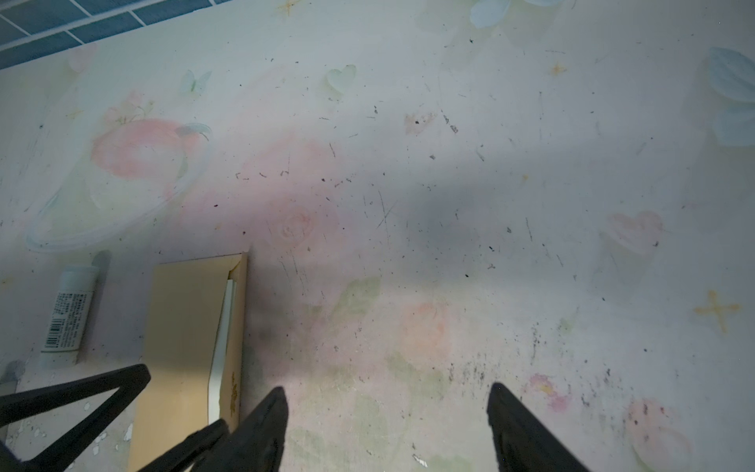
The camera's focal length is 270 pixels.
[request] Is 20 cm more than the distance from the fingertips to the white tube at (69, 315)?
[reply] no
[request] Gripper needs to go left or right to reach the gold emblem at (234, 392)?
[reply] left
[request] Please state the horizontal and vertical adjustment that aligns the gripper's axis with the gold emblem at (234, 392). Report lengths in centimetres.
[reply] left 12.9 / down 12.3
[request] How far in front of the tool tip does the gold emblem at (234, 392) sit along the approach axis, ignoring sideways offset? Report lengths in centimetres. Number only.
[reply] 9.4
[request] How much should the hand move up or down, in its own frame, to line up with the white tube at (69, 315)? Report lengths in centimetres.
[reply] down 9.0
